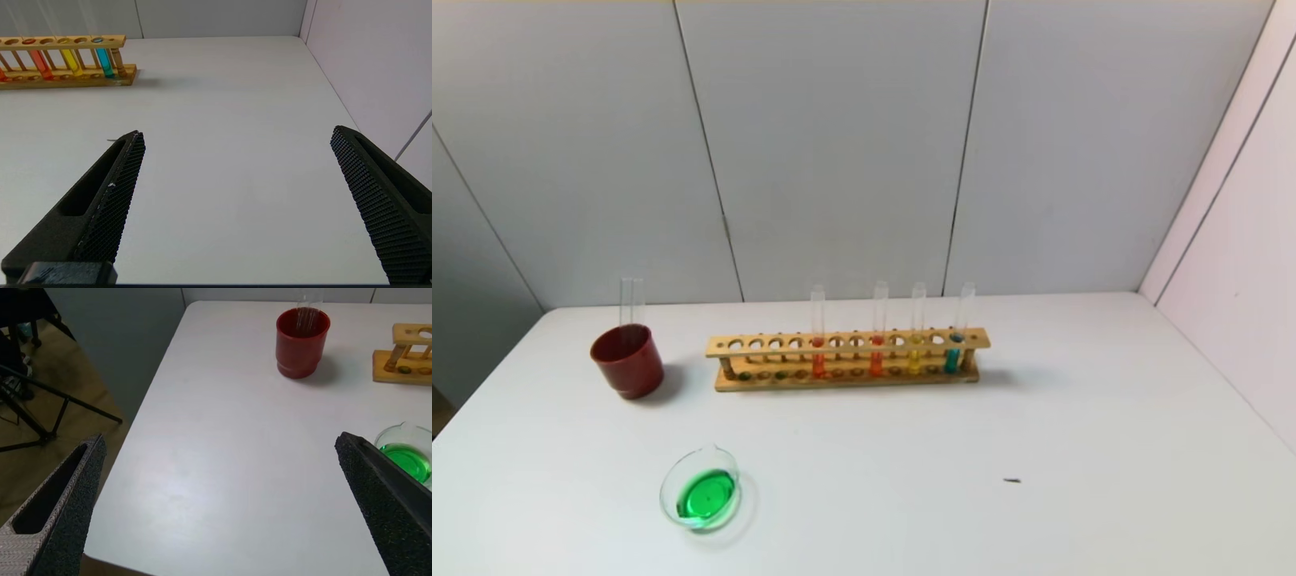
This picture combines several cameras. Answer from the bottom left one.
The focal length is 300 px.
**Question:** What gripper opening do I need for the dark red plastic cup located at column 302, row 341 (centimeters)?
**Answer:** My estimate is 7.7 centimeters.

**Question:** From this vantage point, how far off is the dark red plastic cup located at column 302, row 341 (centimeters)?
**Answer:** Roughly 45.0 centimeters.

